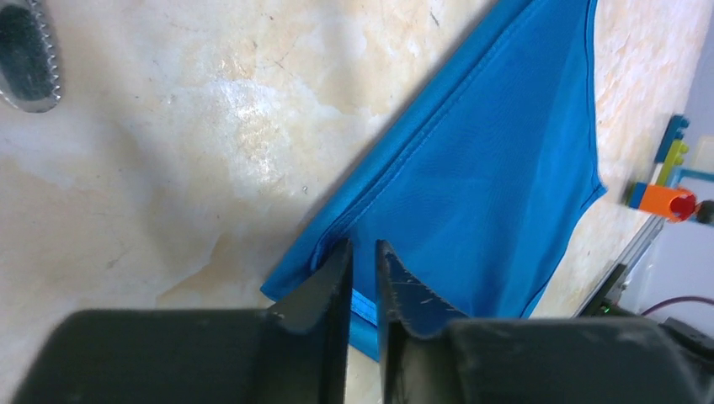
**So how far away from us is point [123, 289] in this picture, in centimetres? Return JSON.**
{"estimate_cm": 10.2}

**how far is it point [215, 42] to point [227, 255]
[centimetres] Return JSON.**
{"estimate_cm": 6.5}

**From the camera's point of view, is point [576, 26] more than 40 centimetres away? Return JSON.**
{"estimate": false}

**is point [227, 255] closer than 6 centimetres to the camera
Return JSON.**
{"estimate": false}

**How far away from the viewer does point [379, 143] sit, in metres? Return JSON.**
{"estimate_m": 0.149}

